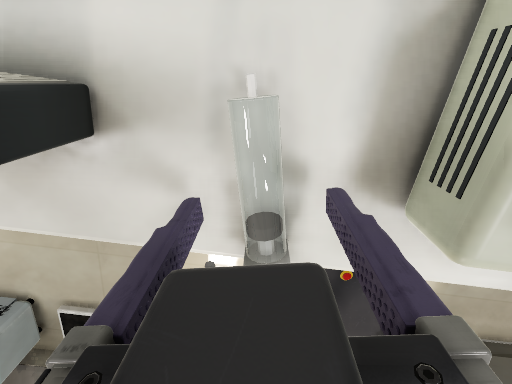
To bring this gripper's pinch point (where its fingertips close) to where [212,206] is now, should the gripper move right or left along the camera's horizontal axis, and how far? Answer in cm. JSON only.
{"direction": "left", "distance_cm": 3.8}

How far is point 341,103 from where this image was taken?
0.168 meters

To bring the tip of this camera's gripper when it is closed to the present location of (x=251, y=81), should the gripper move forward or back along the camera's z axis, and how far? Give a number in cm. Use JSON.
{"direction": "back", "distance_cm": 2.1}

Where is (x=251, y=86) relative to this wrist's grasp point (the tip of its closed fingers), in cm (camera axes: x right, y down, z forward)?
(-0.7, -6.9, -2.0)

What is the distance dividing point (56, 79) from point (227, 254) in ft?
0.550

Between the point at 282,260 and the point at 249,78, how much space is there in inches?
4.78

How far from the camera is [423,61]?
0.158 m

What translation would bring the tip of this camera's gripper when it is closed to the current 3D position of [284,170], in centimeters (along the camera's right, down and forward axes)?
(1.6, -2.4, 1.9)

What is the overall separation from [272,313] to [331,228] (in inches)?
6.94

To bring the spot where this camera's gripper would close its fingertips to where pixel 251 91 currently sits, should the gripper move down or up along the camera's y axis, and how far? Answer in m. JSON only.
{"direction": "up", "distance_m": 0.066}

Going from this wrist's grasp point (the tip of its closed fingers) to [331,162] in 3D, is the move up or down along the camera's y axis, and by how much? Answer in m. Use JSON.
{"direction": "up", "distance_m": 0.029}

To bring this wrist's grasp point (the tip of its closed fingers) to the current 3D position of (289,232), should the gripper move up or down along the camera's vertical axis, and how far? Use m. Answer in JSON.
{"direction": "down", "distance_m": 0.025}

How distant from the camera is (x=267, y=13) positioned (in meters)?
0.150

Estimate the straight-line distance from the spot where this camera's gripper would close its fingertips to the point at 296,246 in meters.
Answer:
0.064

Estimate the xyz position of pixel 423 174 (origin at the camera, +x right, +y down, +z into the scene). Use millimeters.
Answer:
(107, -11, 165)

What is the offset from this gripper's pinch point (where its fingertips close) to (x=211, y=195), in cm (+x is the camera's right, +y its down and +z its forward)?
(-3.9, -0.5, 2.8)

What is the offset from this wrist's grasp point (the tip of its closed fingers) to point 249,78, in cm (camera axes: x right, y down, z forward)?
(-0.8, -7.3, -2.1)

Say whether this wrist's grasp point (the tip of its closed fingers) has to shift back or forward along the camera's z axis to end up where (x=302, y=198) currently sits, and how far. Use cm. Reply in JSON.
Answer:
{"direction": "forward", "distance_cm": 2.7}

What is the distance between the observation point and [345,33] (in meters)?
0.153

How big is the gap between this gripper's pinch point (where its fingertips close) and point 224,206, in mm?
43
